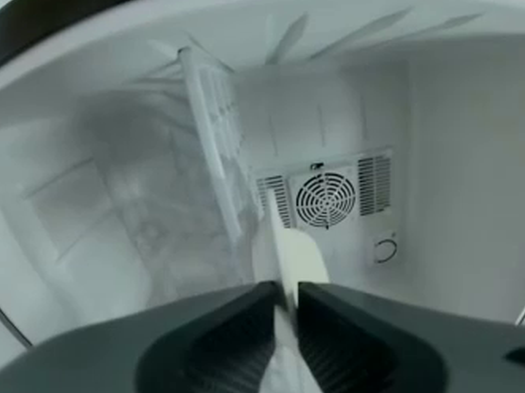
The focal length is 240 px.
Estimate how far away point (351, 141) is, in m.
0.294
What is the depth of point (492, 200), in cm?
18.6
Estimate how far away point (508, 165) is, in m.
0.164
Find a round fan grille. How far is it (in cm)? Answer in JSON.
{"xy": [327, 198], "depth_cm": 30.1}
